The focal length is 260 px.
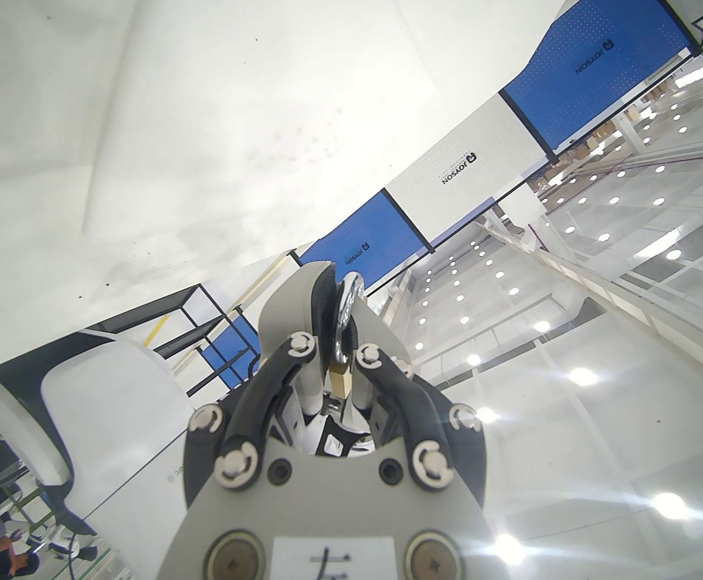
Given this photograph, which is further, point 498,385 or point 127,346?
point 498,385

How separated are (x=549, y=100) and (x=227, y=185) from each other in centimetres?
342.8

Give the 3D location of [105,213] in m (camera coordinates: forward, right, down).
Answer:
(0.143, -0.136, -0.044)

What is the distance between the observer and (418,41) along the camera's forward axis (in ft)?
0.621

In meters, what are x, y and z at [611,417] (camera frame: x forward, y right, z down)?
(5.933, 6.657, 3.120)

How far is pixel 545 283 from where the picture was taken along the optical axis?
9.186 m

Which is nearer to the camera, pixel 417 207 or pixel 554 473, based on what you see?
pixel 417 207

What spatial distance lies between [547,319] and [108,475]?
11055mm

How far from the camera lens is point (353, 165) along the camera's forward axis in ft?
1.167

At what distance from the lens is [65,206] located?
0.120m

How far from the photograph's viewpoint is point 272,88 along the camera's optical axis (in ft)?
0.467

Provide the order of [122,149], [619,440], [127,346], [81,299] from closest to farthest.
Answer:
[122,149]
[81,299]
[127,346]
[619,440]

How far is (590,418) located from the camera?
242.70 inches

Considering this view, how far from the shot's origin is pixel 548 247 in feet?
29.753

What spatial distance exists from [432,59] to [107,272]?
1.099 feet

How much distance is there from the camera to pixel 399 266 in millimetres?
3382

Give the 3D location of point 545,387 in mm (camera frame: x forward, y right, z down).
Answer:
(7400, 5960, 2813)

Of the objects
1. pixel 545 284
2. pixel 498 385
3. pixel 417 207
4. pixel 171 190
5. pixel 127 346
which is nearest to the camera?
pixel 171 190

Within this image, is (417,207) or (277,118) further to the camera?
(417,207)

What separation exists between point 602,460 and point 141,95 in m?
8.935

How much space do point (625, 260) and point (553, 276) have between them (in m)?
2.065

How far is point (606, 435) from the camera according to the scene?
580.7 centimetres

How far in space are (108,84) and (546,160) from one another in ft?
11.210
